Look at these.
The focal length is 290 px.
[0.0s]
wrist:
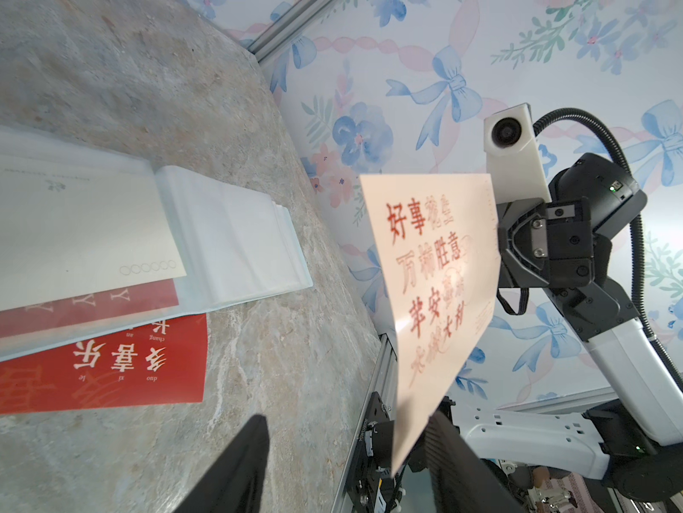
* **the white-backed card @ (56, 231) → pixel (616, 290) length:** 19.3 in
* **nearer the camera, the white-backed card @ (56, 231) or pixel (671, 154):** the white-backed card @ (56, 231)
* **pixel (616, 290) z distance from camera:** 11.3 in
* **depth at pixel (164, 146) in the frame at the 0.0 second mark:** 13.2 in
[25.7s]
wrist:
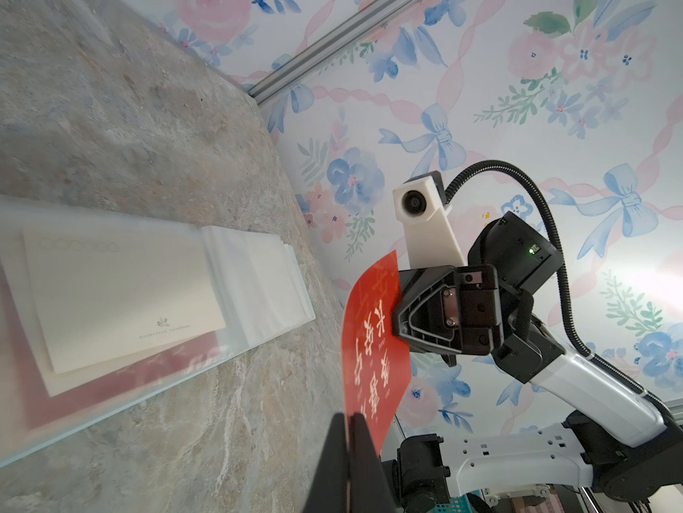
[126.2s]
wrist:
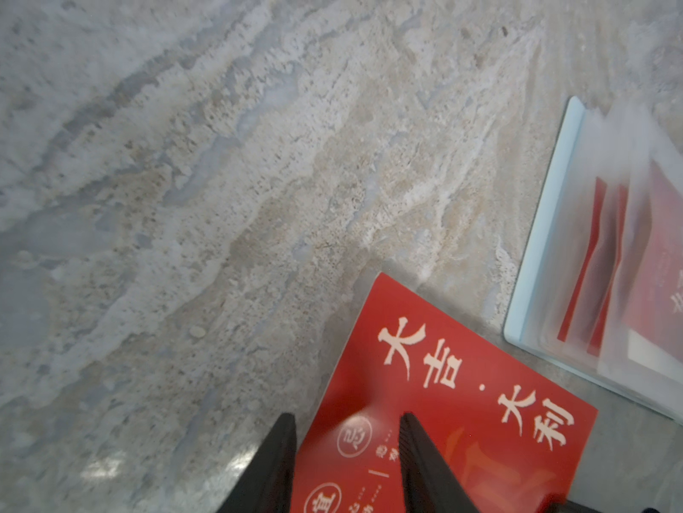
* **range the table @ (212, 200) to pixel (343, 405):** 3.2 in
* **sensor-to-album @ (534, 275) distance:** 6.3 in
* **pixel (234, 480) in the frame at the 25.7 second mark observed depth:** 10.9 in
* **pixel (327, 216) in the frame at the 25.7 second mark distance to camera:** 29.5 in
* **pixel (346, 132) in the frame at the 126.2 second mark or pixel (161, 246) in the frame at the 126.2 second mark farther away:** pixel (346, 132) in the frame at the 126.2 second mark
